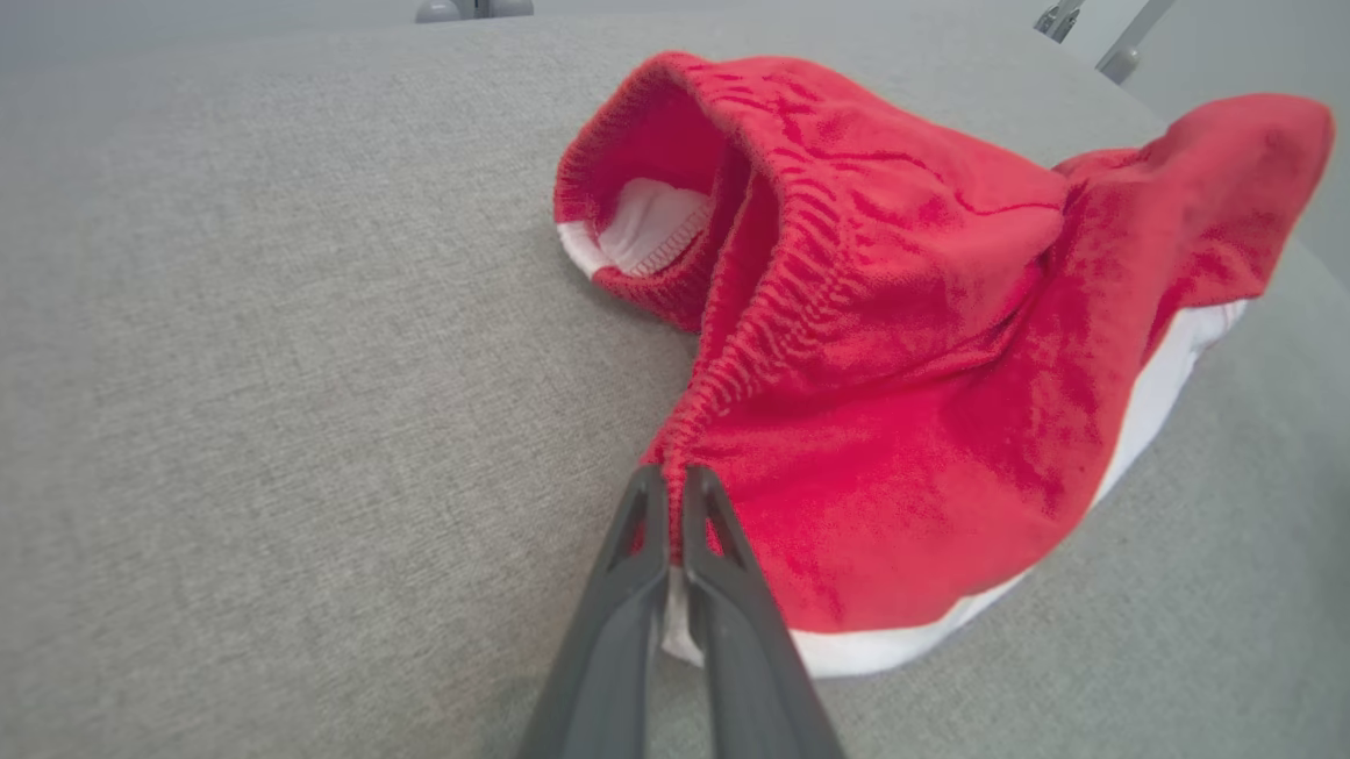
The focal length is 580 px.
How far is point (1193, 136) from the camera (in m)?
0.169
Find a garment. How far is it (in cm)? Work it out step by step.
Position in the image: (931, 381)
Edges: (907, 659), (946, 128)
Size in pixels = √((946 - 907)² + (659 - 128)²) = 532 px
Actual size ≈ 13.3 cm
Depth = focal length · actual size / size in pixels = 580 · 13.3 / 532 = 14.5 cm
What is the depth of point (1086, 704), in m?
0.158
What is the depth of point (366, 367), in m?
0.145
